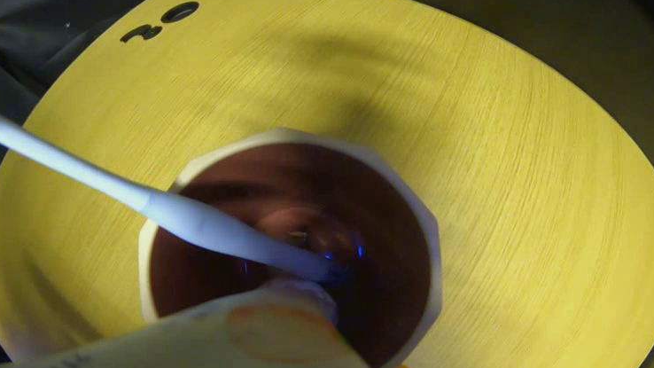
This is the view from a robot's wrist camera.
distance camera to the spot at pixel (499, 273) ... 164 mm
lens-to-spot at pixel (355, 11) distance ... 244 mm
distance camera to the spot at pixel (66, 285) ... 171 mm
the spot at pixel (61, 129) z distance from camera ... 224 mm
